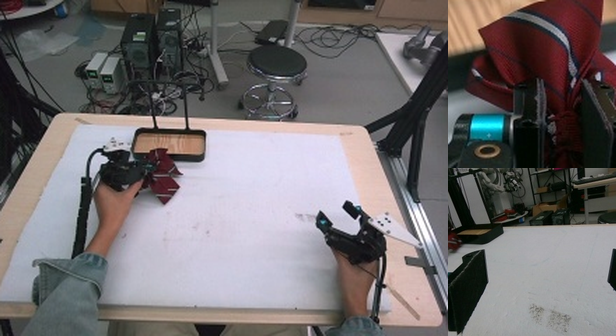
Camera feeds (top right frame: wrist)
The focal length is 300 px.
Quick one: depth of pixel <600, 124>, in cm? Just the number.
8.2
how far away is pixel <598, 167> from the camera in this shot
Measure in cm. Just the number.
8.2
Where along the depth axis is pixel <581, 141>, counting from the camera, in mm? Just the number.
99
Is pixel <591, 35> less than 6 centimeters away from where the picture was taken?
no
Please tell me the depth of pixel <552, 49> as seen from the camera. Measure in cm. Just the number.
10.2
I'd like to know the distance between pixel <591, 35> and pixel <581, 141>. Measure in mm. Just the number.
41
